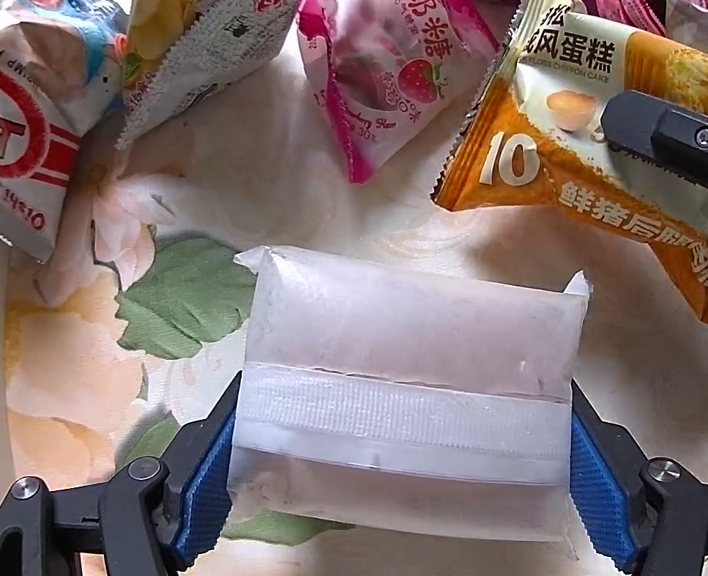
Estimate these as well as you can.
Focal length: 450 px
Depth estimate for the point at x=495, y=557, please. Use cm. 14.3 centimetres.
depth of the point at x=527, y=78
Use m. 0.145 metres.
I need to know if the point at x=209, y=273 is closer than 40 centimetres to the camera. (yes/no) Yes.
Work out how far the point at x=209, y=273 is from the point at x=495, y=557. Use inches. 6.4 inches.
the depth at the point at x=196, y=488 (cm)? 8.1 centimetres.
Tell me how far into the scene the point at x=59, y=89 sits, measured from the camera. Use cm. 17.0 centimetres.
